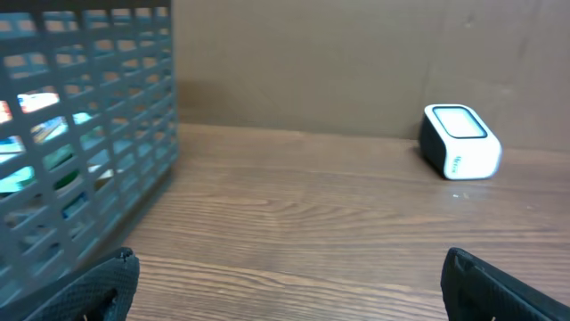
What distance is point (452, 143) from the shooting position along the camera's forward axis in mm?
447

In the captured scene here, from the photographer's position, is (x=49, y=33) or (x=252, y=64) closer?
(x=49, y=33)

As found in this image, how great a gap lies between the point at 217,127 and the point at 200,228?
32.9cm

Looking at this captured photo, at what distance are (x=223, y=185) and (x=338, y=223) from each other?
0.185 meters

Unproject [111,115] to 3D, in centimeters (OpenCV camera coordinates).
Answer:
(-16.3, -4.3, 26.9)

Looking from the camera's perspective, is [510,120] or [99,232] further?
[510,120]

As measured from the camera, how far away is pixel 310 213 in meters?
0.389

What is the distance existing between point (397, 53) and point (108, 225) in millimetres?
533

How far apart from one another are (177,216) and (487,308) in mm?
364

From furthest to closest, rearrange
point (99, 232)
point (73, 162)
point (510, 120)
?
1. point (510, 120)
2. point (99, 232)
3. point (73, 162)

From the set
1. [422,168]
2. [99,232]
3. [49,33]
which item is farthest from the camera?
[422,168]

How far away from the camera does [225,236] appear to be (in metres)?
0.348

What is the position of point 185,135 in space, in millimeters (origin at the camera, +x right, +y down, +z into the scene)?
(-209, -52, 603)

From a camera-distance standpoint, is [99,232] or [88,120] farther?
[99,232]

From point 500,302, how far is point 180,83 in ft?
2.234

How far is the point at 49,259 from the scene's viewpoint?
0.715 feet

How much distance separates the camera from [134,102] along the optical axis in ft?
0.994

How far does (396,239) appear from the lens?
13.75 inches

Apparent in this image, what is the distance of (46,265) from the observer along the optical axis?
8.38 inches

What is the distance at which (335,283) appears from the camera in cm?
29.2

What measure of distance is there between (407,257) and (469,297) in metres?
0.265

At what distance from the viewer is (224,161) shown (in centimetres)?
50.9

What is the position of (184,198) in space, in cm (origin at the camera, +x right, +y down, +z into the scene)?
(-14.5, 5.3, 41.3)
